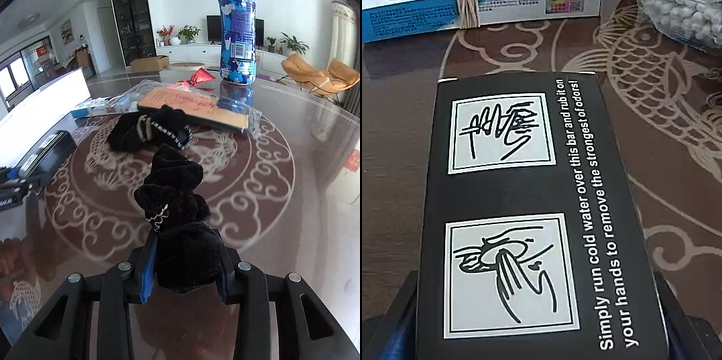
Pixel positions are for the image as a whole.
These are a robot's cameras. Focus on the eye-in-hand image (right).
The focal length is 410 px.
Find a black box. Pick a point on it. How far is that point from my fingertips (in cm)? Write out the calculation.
Where the fingertips would meet: at (532, 280), depth ≈ 13.1 cm
Black box: at (535, 220), depth ≈ 10.9 cm
Ahead = object depth - fingertip depth = 10.9 - 13.1 = -2.2 cm
Right of the fingertips ≈ 0.1 cm
Down from the fingertips ≈ -2.2 cm
Distance = √(ahead² + right² + down²) = √((-2.2)² + 0.1² + (-2.2)²) = 3.1 cm
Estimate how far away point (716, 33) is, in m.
0.21
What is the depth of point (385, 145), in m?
0.18
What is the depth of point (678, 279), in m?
0.14
